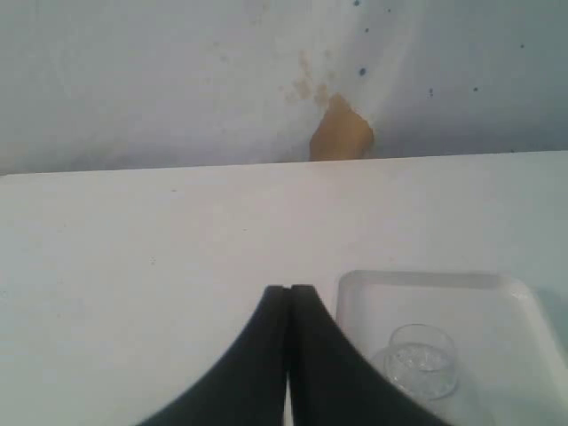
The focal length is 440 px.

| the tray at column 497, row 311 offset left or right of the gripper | 0.186 metres right. |
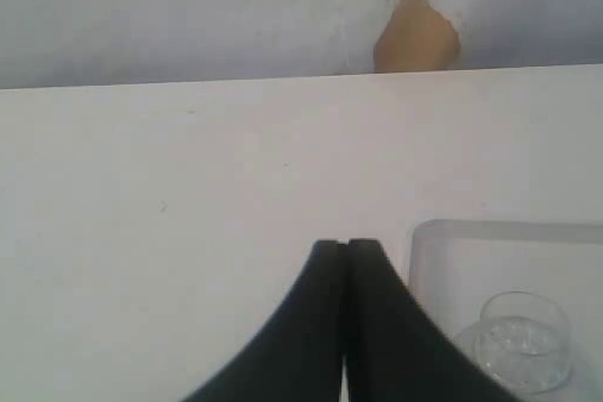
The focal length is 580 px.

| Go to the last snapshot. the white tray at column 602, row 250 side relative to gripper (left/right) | Right. |
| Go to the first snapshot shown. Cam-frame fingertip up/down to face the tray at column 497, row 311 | Down. |
